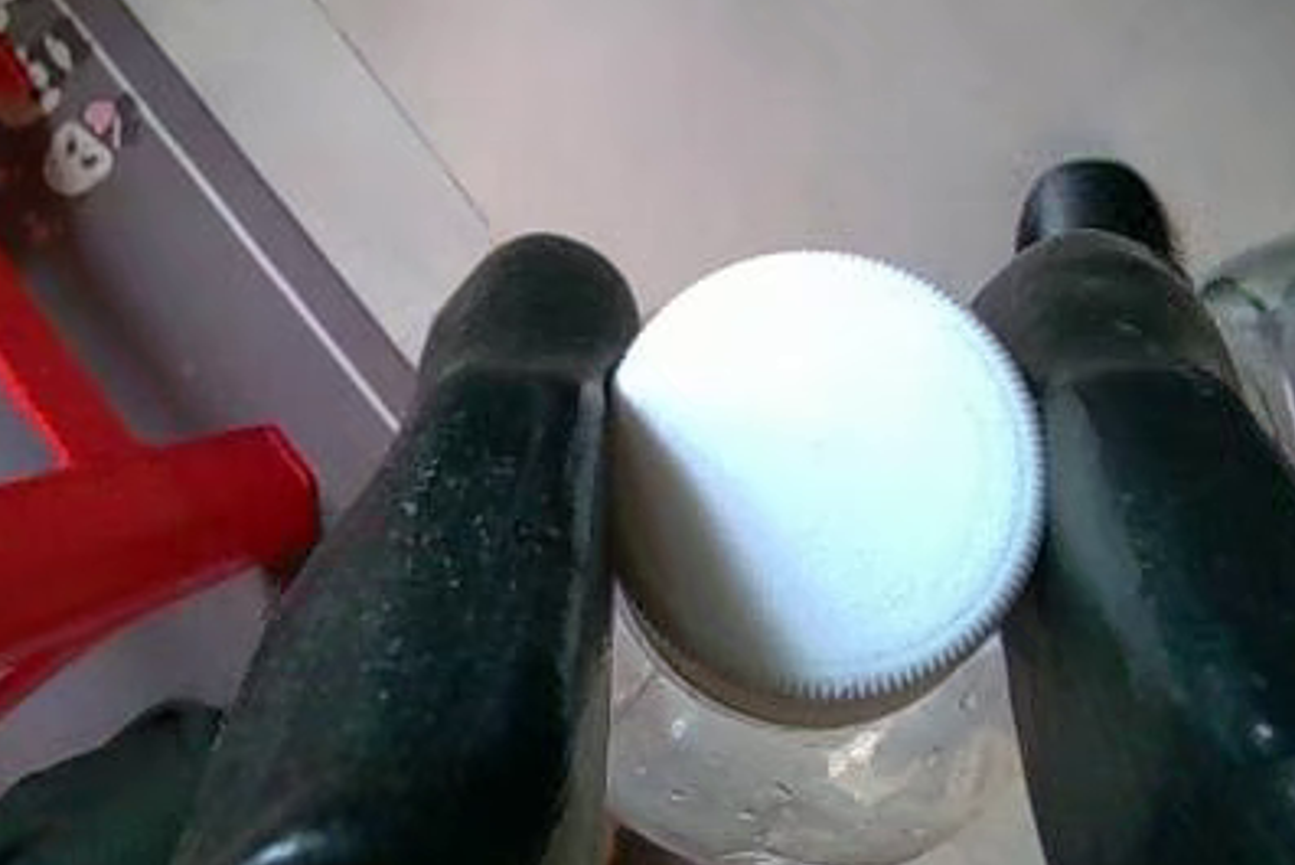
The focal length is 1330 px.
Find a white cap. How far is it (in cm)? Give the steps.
Pixel: (823, 432)
Edges: (826, 256), (826, 723)
Apparent size = 723 - 256 = 467 px
True size ≈ 2.8 cm
Depth = focal length · true size / apparent size = 1330 · 2.8 / 467 = 8.0 cm
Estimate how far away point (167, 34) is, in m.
0.71
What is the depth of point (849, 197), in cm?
64.9
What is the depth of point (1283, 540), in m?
0.06
